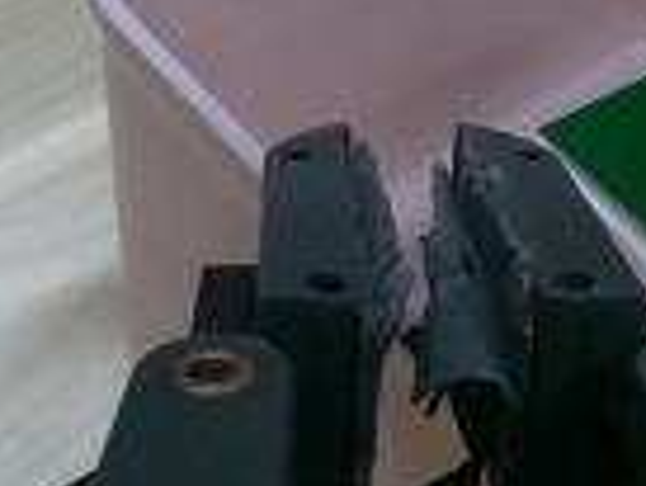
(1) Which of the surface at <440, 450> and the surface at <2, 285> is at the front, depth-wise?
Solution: The surface at <440, 450>
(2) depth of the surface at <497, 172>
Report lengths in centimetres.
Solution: 9.5 centimetres
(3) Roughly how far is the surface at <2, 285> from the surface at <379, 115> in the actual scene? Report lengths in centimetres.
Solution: 9.9 centimetres
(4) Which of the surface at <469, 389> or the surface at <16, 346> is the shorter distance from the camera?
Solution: The surface at <469, 389>
